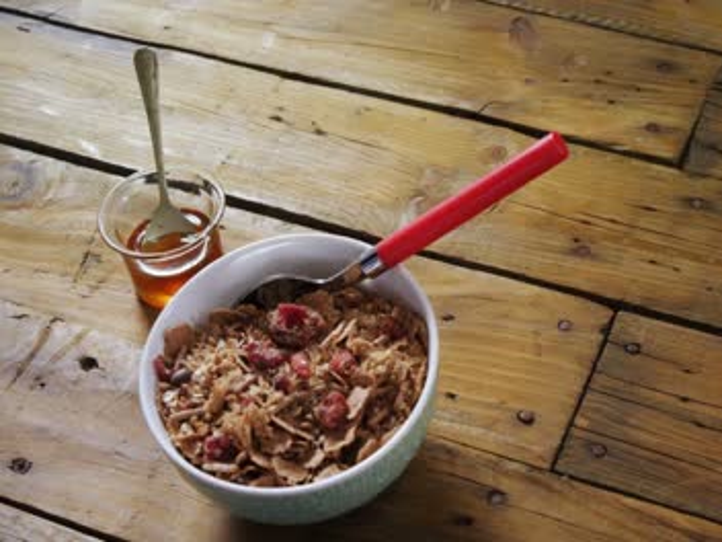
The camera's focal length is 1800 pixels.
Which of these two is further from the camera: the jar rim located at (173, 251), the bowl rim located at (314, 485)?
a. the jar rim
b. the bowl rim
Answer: a.
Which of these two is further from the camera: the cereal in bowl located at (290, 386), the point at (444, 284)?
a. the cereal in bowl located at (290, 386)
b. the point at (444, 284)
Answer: b.
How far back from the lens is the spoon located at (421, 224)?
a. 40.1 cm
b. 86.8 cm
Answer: b.
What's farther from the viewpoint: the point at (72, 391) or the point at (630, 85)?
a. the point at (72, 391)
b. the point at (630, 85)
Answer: b.
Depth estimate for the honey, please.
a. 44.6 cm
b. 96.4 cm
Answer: b.
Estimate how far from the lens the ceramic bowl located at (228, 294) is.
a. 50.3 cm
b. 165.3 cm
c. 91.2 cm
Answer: c.
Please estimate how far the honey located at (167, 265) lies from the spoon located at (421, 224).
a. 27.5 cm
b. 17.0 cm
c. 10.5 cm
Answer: b.
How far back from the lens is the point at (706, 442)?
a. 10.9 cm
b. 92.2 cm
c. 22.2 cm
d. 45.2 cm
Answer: b.
